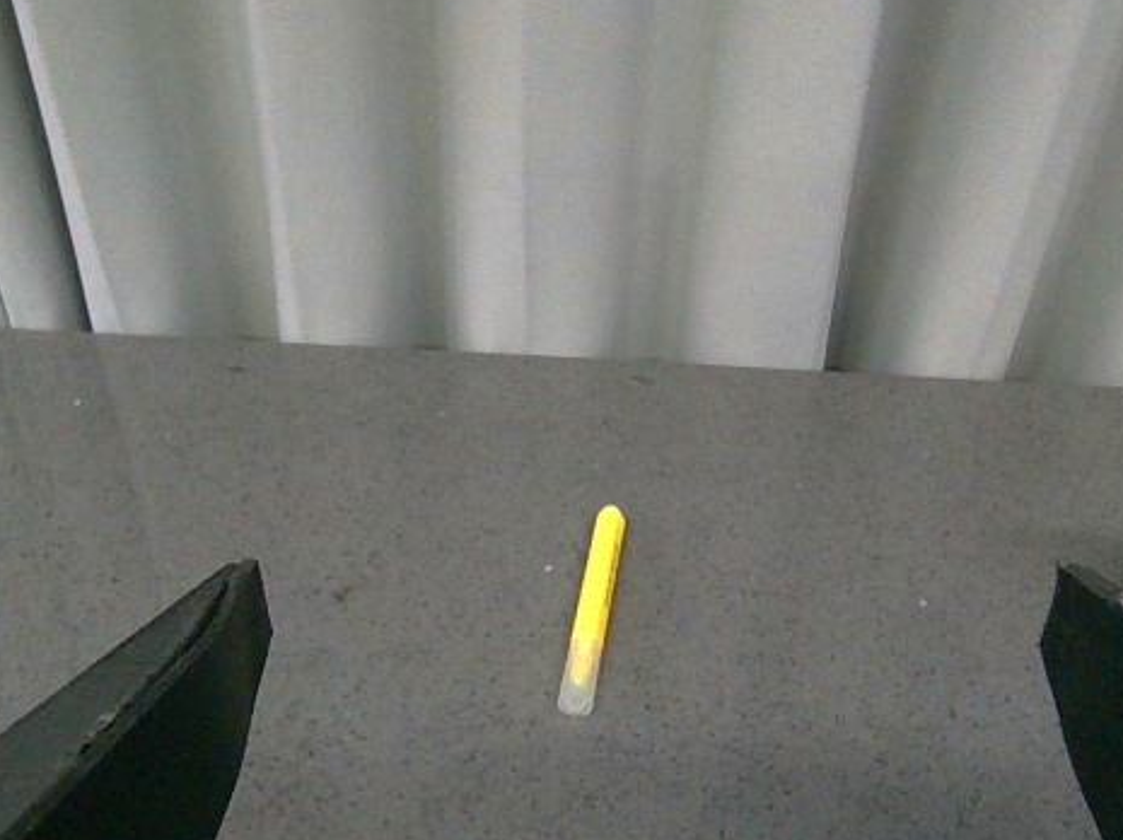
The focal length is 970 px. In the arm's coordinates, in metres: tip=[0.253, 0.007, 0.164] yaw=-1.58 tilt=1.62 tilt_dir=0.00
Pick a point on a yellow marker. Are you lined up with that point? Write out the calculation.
Yellow marker: at (590, 628)
Where the gripper would land if it went straight down: below the image
Gap right in the image ≈ 0.012 m
Gap up in the image ≈ 0.270 m
Image right, in the arm's axes = (cos(yaw), sin(yaw)) = (cos(-1.58), sin(-1.58)) = (-0.009, -1.000)
Image up, in the arm's axes = (-sin(yaw), cos(yaw)) = (1.000, -0.009)
Move = gap right × image right + gap up × image up = 0.012 × (-0.009, -1.000) + 0.270 × (1.000, -0.009) = (0.270, -0.014) m
New position = tip + move = (0.253, 0.007) + (0.270, -0.014) = (0.523, -0.007) m
Length of the move = √(0.270² + (-0.014)²) = 0.270 m
Lined up (within 0.02 m)? 0.270 ≥ 0.02, so no
